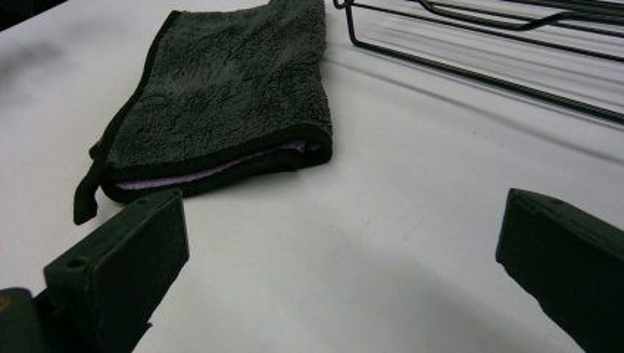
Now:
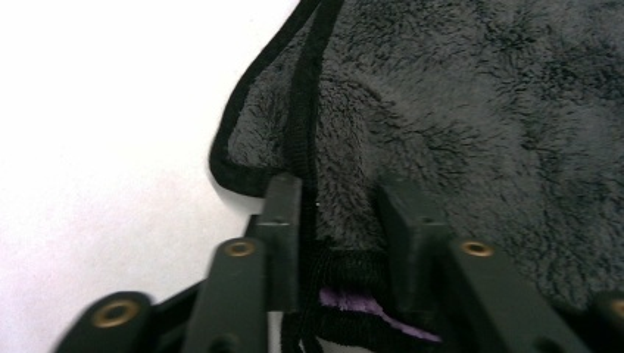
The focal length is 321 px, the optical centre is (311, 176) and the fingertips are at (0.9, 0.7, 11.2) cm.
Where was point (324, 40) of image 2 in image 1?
[147, 80]
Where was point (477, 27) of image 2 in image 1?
[231, 41]
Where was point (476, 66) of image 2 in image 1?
[226, 58]
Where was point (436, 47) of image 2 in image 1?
[205, 59]
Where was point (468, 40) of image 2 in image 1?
[224, 49]
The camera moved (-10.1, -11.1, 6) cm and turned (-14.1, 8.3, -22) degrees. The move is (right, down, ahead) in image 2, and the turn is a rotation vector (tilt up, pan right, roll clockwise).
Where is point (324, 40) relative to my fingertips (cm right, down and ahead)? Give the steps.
Same point in image 1: (147, 80)
Lens distortion: small
With the camera's turn undone = (147, 80) rotated by (14.1, -8.3, 22) degrees = (133, -109)
Shift in x = 133 - 324 = -191 px
Pixels from centre = 133 - 311 = -178 px
Depth = (focal length × move right - pixels from centre × move ahead) / shift = (321 × (-10.1) - (-178) × 6) / (-191) = (-3242.1 - (-1068)) / (-191) = -2174.1 / (-191) = 11.4 cm
Right of the camera = (x - centre x) × depth / focal length = (324 - 311) × 11.4 / 321 = 0.5 cm
Down from the camera = (y - centre y) × depth / focal length = (40 - 176) × 11.4 / 321 = -4.8 cm
From the fingertips = (right, down, depth) - fingertips = (0.5, -4.8, 11.4) - (0.9, 0.7, 11.2) = (-0.4, -5.5, 0.2) cm
Between the fingers? no
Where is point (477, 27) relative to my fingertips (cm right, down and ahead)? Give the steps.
Same point in image 1: (231, 41)
Lens distortion: small
With the camera's turn undone = (231, 41) rotated by (14.1, -8.3, 22) degrees = (249, -108)
Shift in x = 249 - 477 = -228 px
Pixels from centre = 249 - 311 = -62 px
Depth = (focal length × move right - pixels from centre × move ahead) / shift = (321 × (-10.1) - (-62) × 6) / (-228) = (-3242.1 - (-372)) / (-228) = -2870.1 / (-228) = 12.6 cm
Right of the camera = (x - centre x) × depth / focal length = (477 - 311) × 12.6 / 321 = 6.5 cm
Down from the camera = (y - centre y) × depth / focal length = (27 - 176) × 12.6 / 321 = -5.8 cm
From the fingertips = (right, down, depth) - fingertips = (6.5, -5.8, 12.6) - (0.9, 0.7, 11.2) = (5.6, -6.5, 1.4) cm
Between the fingers? no
